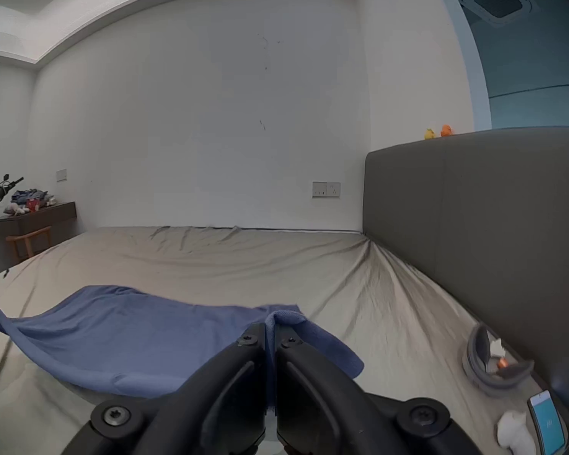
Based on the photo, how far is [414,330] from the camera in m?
0.419

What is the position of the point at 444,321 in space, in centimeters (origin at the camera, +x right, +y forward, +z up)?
(41.7, 42.8, -23.6)

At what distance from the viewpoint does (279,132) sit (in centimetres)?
123.1

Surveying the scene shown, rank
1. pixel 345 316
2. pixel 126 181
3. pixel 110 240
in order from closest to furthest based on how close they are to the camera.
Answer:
pixel 345 316 → pixel 110 240 → pixel 126 181

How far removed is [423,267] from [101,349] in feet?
3.222

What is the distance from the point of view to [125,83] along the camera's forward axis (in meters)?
1.069

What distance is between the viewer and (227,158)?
1.255 meters

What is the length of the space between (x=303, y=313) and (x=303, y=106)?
1.171m

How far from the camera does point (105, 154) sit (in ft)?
3.876

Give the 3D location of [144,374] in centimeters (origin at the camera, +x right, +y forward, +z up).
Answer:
(-24.8, 27.6, -26.4)

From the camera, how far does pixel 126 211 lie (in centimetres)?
129.3

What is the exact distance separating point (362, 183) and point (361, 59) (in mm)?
853

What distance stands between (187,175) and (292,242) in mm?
791

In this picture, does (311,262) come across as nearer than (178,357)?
No

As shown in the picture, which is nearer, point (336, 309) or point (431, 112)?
point (336, 309)

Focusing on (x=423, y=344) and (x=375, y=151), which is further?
(x=375, y=151)

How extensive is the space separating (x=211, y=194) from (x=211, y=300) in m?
0.896

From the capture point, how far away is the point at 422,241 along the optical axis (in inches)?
27.66

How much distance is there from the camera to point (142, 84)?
1089 mm

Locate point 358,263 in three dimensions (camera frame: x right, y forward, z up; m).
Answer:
(0.291, 0.817, -0.138)

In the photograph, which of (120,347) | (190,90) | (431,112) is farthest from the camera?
(190,90)

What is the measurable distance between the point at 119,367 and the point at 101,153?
1619 mm

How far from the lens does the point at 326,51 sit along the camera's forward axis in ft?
3.611
